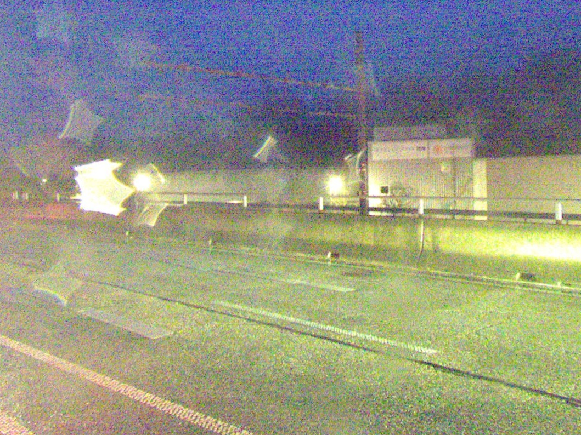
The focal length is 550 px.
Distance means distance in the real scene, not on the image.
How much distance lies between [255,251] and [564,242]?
6042 mm

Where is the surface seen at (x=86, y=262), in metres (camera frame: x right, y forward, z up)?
(-3.84, 10.53, -0.81)

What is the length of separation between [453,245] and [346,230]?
212cm

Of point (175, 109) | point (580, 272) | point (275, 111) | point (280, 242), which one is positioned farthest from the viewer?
point (275, 111)

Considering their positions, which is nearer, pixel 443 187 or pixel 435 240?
pixel 435 240

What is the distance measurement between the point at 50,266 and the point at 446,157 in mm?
44092

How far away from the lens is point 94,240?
1449 cm

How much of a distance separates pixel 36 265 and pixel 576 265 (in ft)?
29.6

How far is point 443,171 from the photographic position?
173ft

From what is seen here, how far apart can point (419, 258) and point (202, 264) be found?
12.6 feet

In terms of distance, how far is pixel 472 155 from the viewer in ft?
161

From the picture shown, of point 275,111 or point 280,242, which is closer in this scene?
point 280,242

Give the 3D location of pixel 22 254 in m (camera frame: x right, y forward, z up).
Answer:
(-5.67, 11.88, -0.74)

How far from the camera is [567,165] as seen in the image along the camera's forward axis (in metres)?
41.4

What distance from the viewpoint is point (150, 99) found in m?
19.9

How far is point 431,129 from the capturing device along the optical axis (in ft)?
239

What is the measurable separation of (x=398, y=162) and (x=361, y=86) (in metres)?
21.4

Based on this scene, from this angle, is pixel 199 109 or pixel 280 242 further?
pixel 199 109

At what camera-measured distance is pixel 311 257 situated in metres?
10.4

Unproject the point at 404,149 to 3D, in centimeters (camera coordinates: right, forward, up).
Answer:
(1061, 5004, 615)

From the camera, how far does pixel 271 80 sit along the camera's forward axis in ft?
80.5

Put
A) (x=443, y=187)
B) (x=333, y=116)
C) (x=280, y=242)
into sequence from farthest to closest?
(x=443, y=187) → (x=333, y=116) → (x=280, y=242)

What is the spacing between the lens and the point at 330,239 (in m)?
10.2
